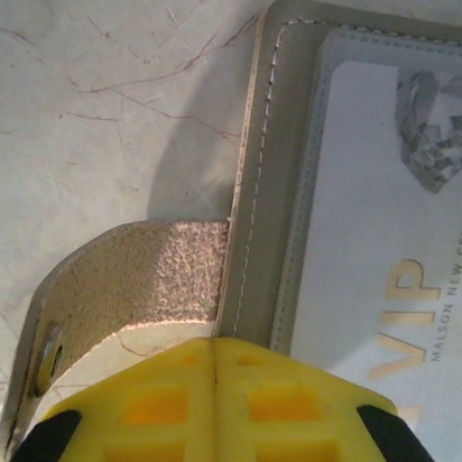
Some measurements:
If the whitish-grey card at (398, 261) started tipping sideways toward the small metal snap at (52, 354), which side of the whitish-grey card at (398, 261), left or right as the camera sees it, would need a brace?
left

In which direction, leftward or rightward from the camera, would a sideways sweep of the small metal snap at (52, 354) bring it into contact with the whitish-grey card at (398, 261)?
rightward

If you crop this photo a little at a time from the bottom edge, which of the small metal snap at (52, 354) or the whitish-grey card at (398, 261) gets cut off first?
the small metal snap

